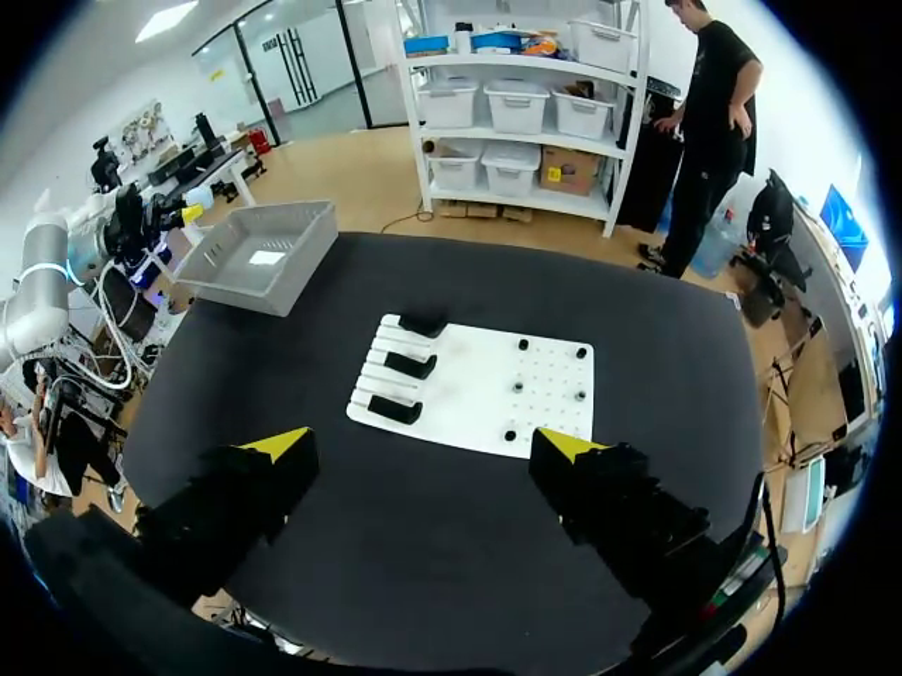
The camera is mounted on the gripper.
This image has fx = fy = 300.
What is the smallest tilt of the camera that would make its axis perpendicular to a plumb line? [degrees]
58
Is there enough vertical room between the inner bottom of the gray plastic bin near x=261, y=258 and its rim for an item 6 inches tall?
no
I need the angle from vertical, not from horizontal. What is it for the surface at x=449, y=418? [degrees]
89
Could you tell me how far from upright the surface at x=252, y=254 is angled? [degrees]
87
